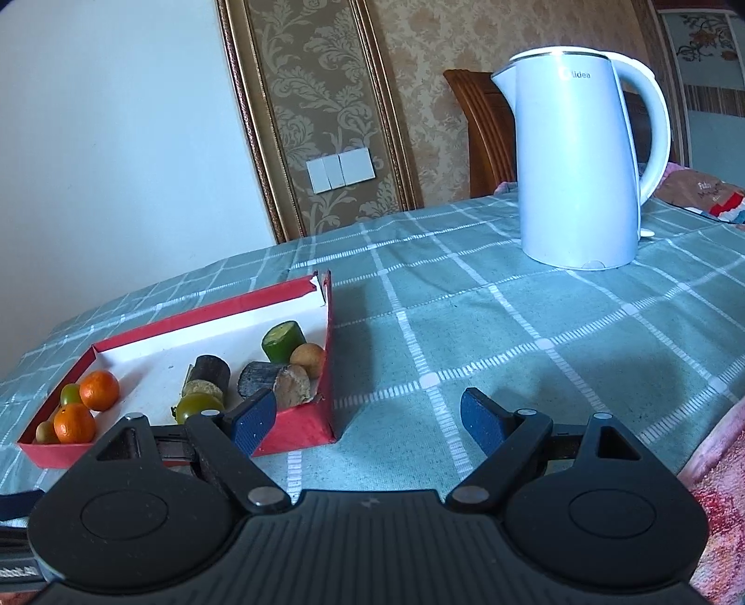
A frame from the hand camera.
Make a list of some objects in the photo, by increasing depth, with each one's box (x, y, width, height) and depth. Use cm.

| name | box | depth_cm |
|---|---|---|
| green round fruit | [172, 392, 52, 32] | 20.2 |
| brown round fruit | [290, 343, 35, 37] | 23.8 |
| green cucumber piece | [262, 321, 44, 43] | 24.7 |
| brown round fruit | [80, 370, 40, 42] | 25.1 |
| white electric kettle | [492, 47, 178, 222] | 27.9 |
| red cardboard box | [18, 273, 318, 196] | 32.5 |
| white wall switch | [322, 154, 23, 35] | 84.7 |
| white wall switch | [306, 158, 26, 35] | 85.0 |
| white wall switch | [339, 148, 36, 37] | 86.9 |
| brown wooden chair | [444, 69, 207, 129] | 90.2 |

